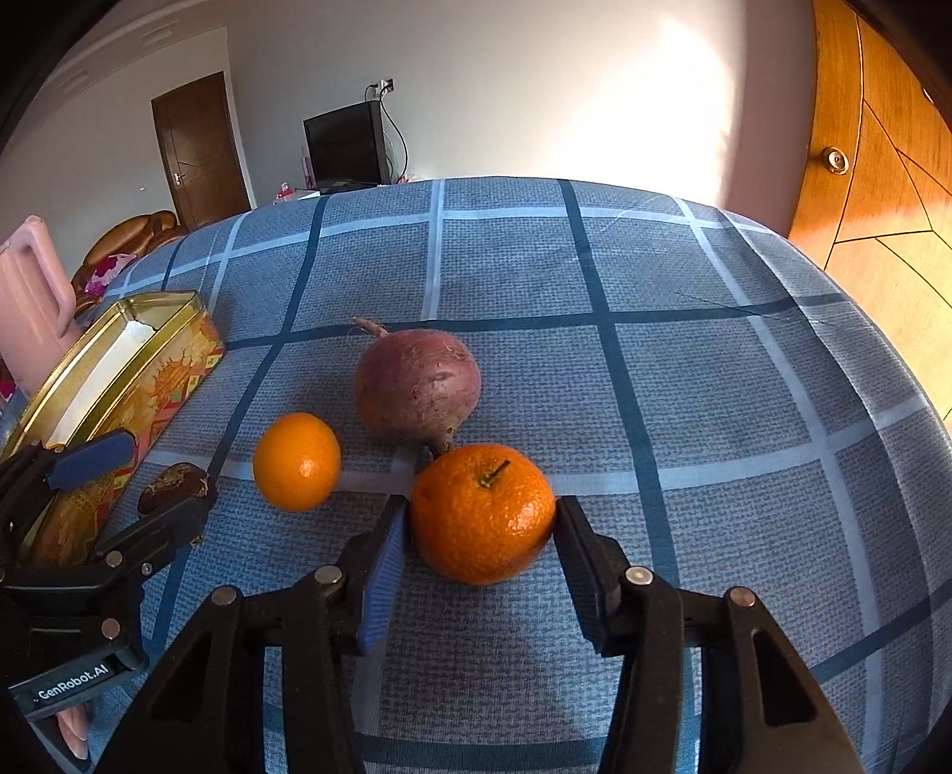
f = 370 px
farther one between the black monitor and the purple-red root vegetable	the black monitor
distance between the black monitor at pixel (345, 143) and the purple-red root vegetable at pixel (417, 384)	1922mm
farther one between the stemmed mandarin and the smooth orange	the smooth orange
the purple-red root vegetable real width	53mm
3D dist the smooth orange at pixel (298, 462) to the stemmed mandarin at pixel (484, 503)	71mm
